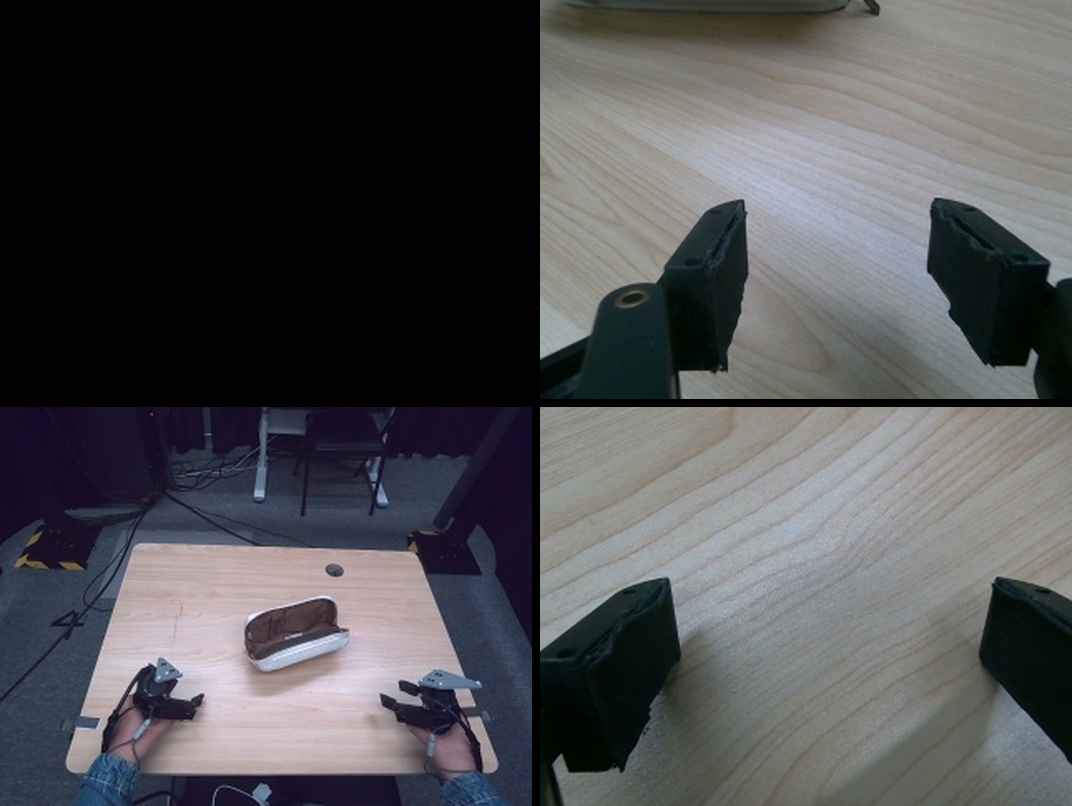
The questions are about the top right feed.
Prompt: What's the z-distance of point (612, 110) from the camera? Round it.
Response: 8 inches

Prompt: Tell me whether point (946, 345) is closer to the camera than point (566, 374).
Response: No

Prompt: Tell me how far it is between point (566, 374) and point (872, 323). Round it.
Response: 4 inches

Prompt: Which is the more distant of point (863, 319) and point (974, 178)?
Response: Point (974, 178)

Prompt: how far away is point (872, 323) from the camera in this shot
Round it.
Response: 5 inches

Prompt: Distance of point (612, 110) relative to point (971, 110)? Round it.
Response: 7 inches

